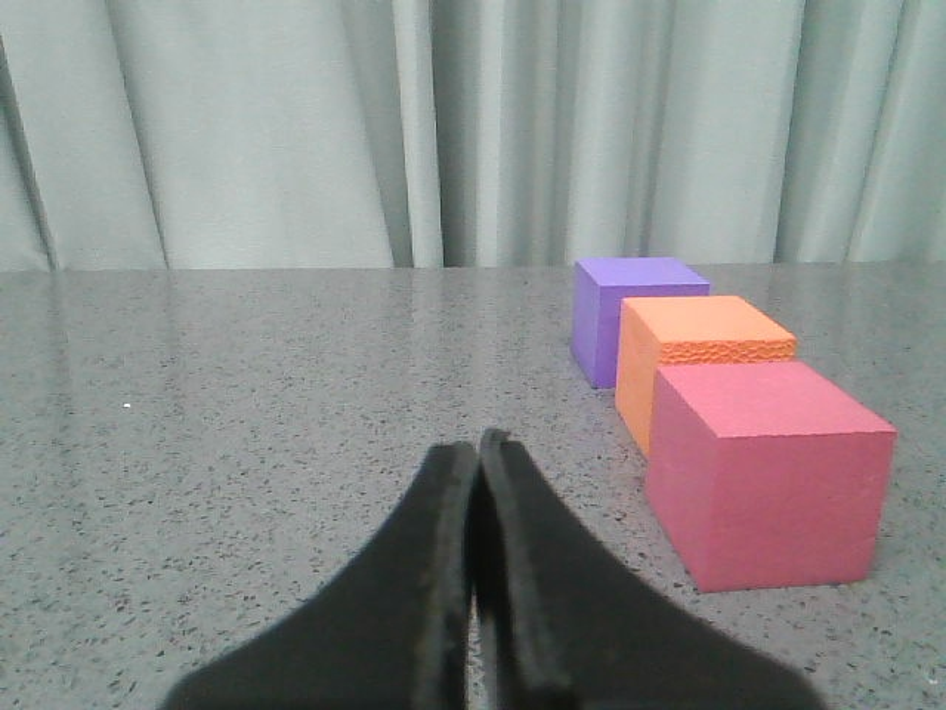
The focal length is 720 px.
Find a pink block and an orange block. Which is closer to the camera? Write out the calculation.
Pink block: pixel (770, 466), depth ~ 23.3 cm
Orange block: pixel (668, 329), depth ~ 32.1 cm
Comparison: 23.3 < 32.1
Closer: pink block
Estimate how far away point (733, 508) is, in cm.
23.7
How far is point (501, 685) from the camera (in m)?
0.081
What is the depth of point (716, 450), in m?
0.232
